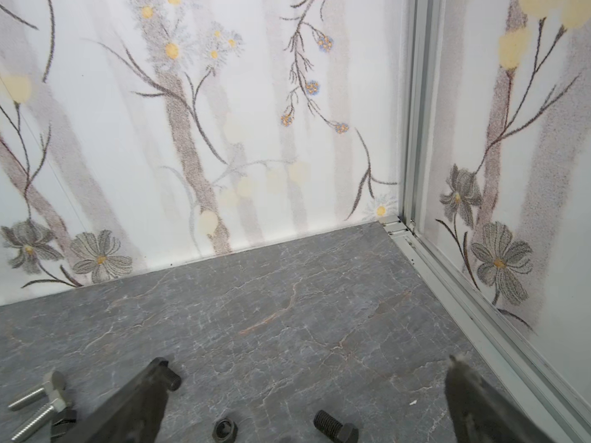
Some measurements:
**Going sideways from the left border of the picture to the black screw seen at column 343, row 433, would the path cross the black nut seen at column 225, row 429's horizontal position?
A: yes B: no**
A: yes

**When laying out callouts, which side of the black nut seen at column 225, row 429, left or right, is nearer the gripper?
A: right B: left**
A: right

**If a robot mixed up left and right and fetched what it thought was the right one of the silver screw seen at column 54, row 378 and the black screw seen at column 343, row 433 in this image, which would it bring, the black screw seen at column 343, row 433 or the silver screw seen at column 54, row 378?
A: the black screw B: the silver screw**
B: the silver screw

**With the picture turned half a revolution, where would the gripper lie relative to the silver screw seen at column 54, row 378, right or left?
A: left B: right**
A: left

